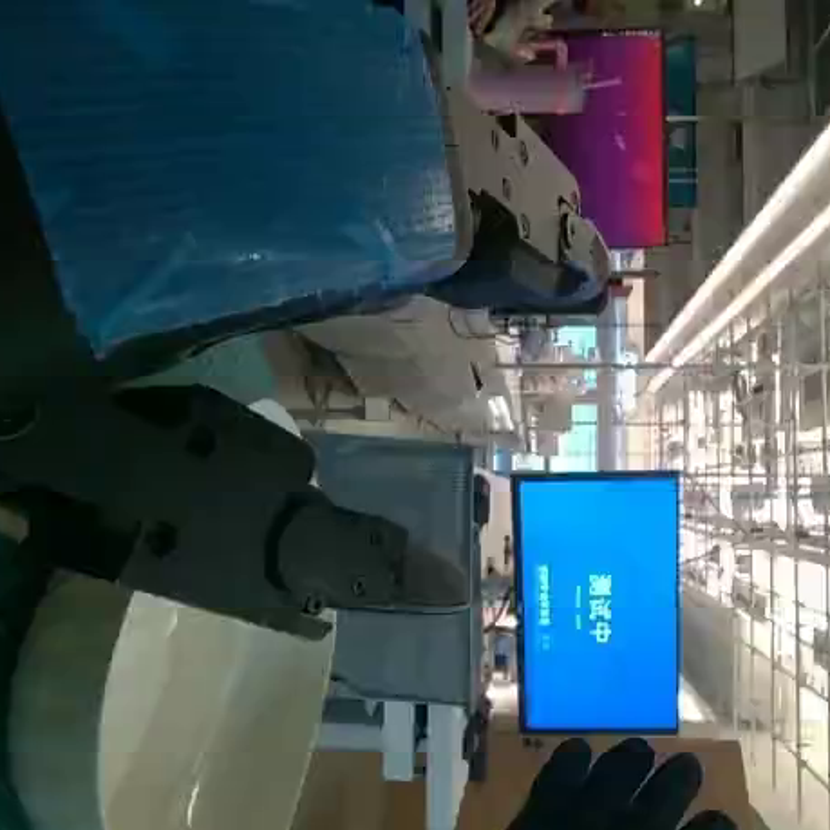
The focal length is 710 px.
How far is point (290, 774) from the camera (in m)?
0.418
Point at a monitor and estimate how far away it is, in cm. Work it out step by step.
Location: (595, 534)
Opposite edges: (596, 474), (596, 731)
Apparent size = 731 - 474 = 257 px
Physical size ≈ 62.1 cm
Distance from the camera = focal length · physical size / apparent size = 710 · 62.1 / 257 = 171.6 cm
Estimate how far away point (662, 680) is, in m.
1.670
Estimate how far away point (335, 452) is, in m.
1.308
